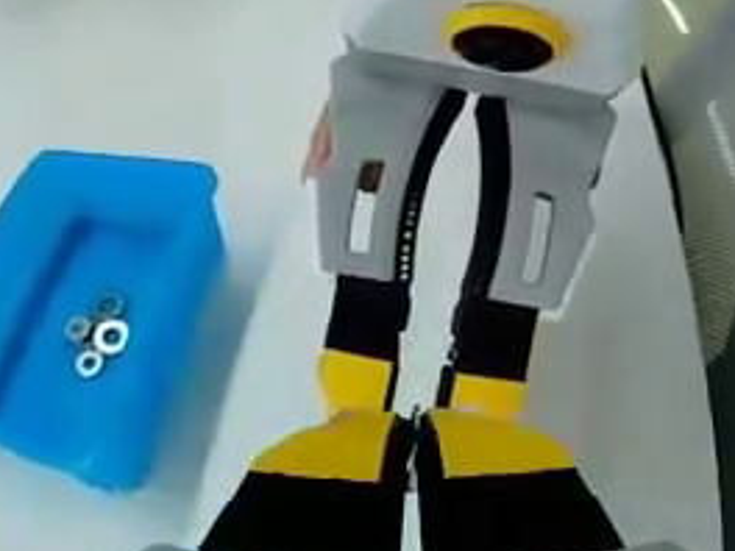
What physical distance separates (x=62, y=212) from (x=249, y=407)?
0.173m

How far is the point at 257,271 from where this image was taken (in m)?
0.316

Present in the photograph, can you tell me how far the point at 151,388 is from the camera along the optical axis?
0.250 metres

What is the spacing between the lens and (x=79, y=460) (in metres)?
0.195

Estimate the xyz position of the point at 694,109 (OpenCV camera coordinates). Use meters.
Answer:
(0.235, -0.110, 0.363)

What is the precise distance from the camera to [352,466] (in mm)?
98

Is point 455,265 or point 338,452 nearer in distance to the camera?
point 338,452

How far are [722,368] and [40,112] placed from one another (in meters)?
0.517

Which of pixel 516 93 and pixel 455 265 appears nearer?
pixel 516 93

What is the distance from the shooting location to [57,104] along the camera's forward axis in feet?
1.384

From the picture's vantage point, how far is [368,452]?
10.5 cm

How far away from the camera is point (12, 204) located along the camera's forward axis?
0.283m

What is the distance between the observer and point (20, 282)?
29.5 centimetres

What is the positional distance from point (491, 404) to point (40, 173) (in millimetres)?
280

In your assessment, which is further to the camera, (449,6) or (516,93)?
(516,93)

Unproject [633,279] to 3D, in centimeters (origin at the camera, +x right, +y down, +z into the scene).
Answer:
(14.3, 0.7, 29.7)

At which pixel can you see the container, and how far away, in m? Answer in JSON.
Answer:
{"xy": [9, 315], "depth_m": 0.286}

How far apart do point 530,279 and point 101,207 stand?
0.869 feet
